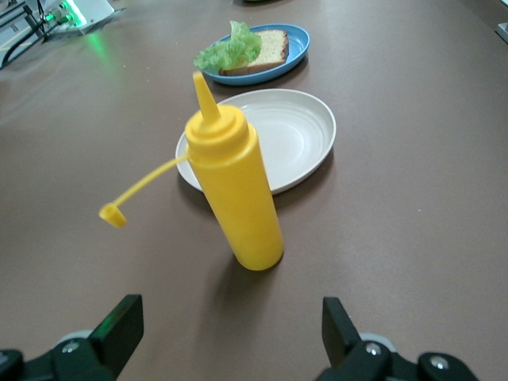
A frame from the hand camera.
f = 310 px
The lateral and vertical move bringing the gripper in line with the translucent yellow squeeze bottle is 0.01 m to the left and 0.08 m up.
